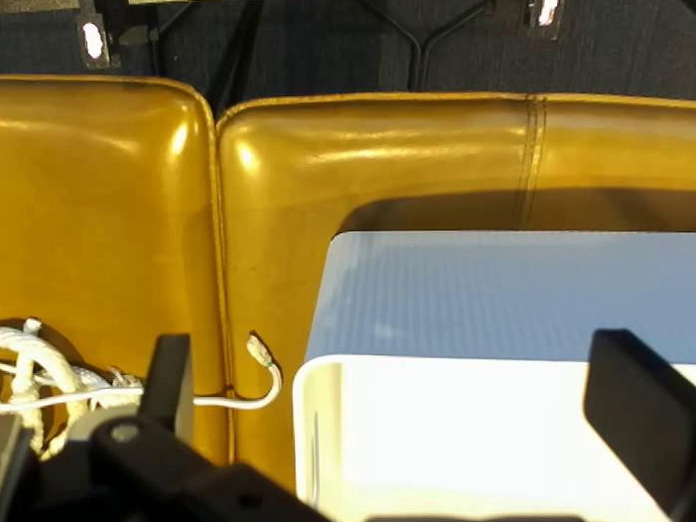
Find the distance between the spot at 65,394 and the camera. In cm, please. 59.0 centimetres
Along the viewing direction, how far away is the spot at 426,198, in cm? 52.5 centimetres
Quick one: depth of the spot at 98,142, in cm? 50.4 centimetres
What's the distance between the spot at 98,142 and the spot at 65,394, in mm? 224 millimetres
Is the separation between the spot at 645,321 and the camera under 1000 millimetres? yes
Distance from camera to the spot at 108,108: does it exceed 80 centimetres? no
